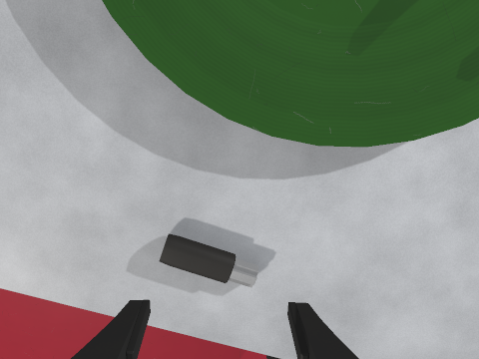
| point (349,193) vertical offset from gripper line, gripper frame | 1 centimeter up |
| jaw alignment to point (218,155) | 0 centimeters left; 3 centimeters up |
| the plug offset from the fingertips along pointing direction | 8 centimeters |
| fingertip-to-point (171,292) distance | 11 centimeters |
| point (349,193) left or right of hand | right |
